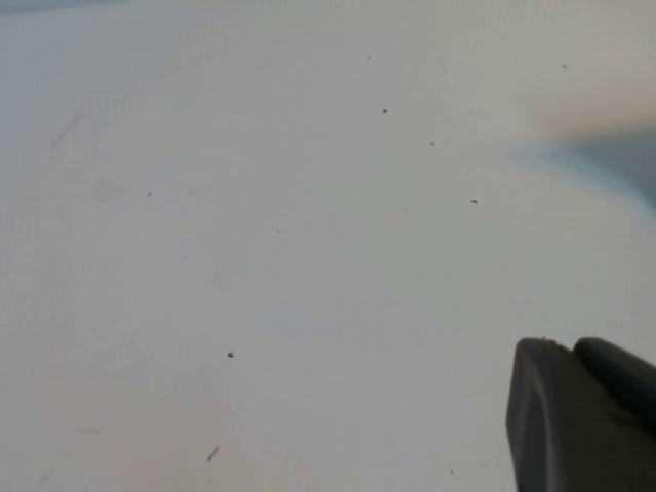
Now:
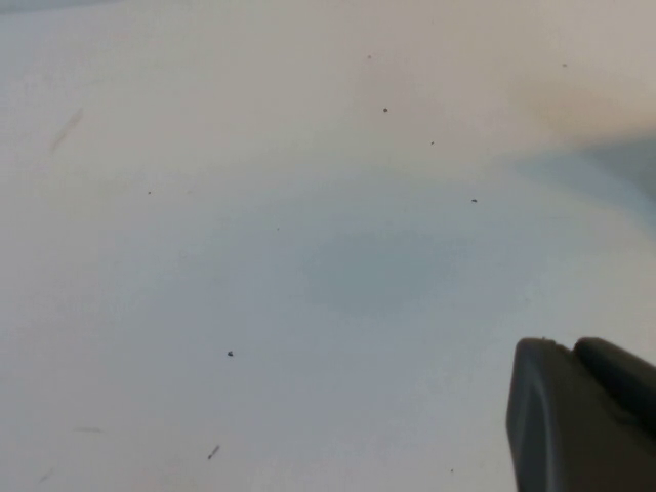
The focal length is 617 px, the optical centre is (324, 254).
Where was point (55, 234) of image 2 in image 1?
[54, 235]
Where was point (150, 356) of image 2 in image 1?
[149, 357]
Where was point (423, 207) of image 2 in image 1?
[423, 207]
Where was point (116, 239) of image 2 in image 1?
[115, 240]
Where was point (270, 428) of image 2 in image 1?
[269, 429]
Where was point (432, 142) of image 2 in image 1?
[431, 143]
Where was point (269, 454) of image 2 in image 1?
[268, 455]
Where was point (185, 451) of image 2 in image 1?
[184, 452]
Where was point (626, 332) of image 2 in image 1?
[627, 332]
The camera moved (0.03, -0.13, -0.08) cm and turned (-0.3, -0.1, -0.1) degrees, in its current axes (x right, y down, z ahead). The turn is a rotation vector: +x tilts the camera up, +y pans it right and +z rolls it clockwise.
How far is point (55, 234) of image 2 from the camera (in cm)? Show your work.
Match in image 1: (54, 235)
Lens distortion: small
Corrected for the turn = (54, 235) rotated by (0.3, 0.1, 0.1) degrees = (55, 231)
Shift in y = 231 − 234 = -3 px, too small to triangulate
Estimated depth ≈ 35.0 cm
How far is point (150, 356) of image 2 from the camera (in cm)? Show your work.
Match in image 1: (149, 357)
Lens distortion: small
Corrected for the turn = (149, 357) rotated by (0.3, 0.1, 0.1) degrees = (150, 353)
Shift in y = 353 − 356 = -3 px, too small to triangulate
Estimated depth ≈ 28.9 cm
